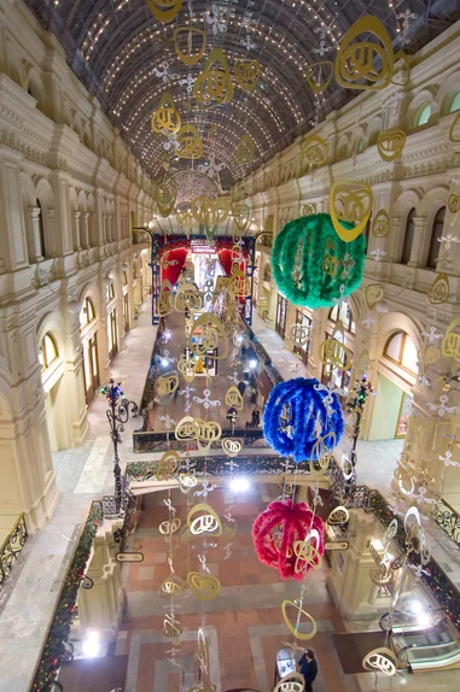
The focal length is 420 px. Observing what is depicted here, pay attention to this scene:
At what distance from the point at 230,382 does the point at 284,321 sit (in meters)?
5.94

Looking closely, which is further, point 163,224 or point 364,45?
point 163,224

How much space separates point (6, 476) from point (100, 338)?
312 inches

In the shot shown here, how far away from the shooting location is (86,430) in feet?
39.8

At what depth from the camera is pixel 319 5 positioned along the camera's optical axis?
1092 cm

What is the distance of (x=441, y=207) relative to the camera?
9.13m

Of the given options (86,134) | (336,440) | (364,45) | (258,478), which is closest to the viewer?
(364,45)

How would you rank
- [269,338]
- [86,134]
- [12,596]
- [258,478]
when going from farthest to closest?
1. [269,338]
2. [86,134]
3. [258,478]
4. [12,596]

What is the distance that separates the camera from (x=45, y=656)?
6.30m

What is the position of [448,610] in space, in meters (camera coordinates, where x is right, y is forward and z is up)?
(3.71, 7.19, -4.49)

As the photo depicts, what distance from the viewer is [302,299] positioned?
18.8ft

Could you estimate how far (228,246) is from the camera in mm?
13135

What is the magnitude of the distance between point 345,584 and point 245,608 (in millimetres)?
2655

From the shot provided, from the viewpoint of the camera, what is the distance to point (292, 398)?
5.74 meters

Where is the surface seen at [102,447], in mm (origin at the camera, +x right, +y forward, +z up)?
(-3538, 11547, -2816)

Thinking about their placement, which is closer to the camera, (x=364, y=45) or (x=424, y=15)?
(x=364, y=45)

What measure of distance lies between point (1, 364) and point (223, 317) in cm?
768

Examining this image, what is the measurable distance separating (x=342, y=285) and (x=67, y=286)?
758 cm

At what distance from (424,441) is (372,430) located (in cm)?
312

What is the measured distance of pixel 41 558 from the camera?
26.2ft

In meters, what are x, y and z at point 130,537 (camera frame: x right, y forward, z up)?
(-3.04, 12.86, -5.87)

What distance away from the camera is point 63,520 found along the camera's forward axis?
29.3 ft

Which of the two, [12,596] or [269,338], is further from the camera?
[269,338]
